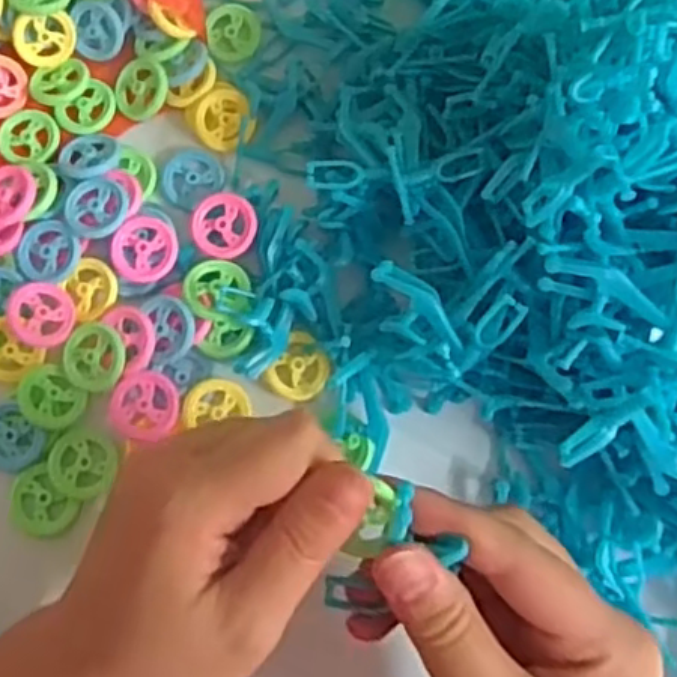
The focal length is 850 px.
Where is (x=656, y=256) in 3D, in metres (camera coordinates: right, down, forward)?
(0.114, -0.033, 0.329)

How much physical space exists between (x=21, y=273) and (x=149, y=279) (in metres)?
0.058

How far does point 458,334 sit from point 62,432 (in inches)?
6.67

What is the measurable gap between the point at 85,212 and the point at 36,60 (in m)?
0.084

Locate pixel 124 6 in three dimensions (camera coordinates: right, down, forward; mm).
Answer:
(-103, -160, 380)

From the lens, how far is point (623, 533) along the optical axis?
362 mm

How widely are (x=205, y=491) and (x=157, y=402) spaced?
112mm

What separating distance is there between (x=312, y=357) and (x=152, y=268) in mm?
80

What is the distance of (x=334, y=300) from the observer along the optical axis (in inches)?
14.44

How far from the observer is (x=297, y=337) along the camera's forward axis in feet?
1.227

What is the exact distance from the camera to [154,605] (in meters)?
0.261

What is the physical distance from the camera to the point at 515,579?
10.72 inches

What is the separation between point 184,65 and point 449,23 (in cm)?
12.3

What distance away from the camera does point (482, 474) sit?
1.256ft

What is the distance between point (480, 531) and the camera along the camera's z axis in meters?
0.273

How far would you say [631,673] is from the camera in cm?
27.3

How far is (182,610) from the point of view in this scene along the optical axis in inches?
10.23

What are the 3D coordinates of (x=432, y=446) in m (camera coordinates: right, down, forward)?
(0.038, 0.044, 0.385)
